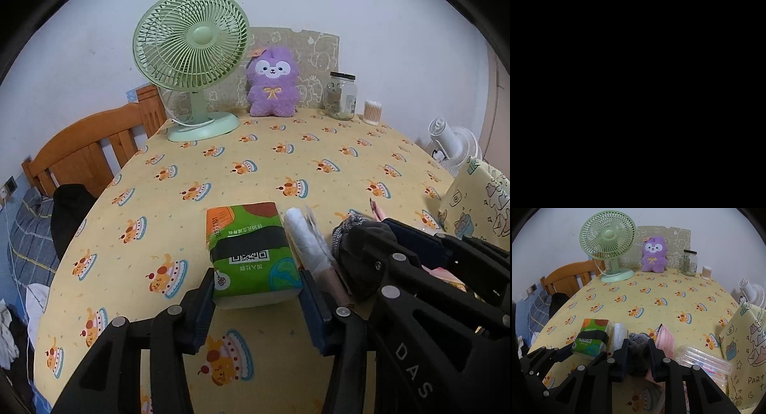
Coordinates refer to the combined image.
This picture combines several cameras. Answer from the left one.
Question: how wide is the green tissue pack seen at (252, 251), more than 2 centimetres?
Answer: Yep.

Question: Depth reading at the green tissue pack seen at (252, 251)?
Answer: ~11.6 centimetres.

